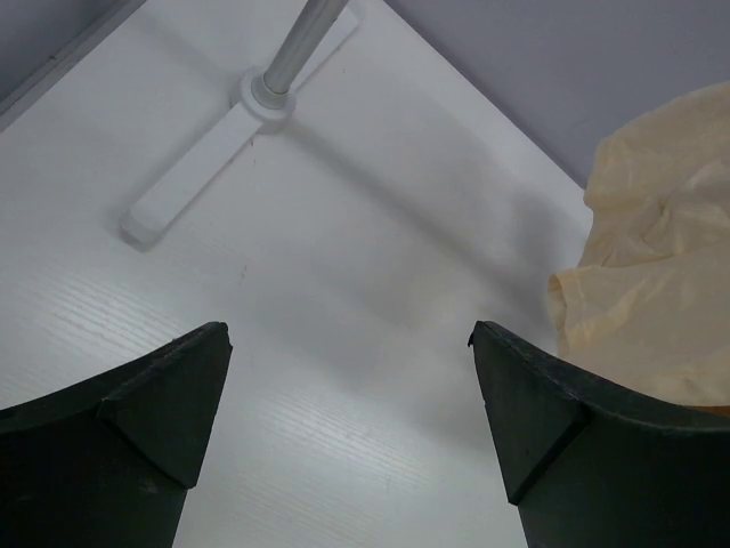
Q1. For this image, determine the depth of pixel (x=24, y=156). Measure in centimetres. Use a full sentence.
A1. Measured from the camera, pixel (x=24, y=156) is 33 centimetres away.

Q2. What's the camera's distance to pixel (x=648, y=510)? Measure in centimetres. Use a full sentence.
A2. The camera is separated from pixel (x=648, y=510) by 6 centimetres.

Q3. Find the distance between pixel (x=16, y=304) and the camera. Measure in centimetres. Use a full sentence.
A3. Pixel (x=16, y=304) appears at a camera distance of 31 centimetres.

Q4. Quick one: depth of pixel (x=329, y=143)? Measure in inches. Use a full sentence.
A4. The camera is separated from pixel (x=329, y=143) by 19 inches.

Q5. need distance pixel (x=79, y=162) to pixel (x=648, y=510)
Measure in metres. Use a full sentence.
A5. A straight line from pixel (x=79, y=162) to pixel (x=648, y=510) would be 0.41 metres long.

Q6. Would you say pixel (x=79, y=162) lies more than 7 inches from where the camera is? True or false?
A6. True.

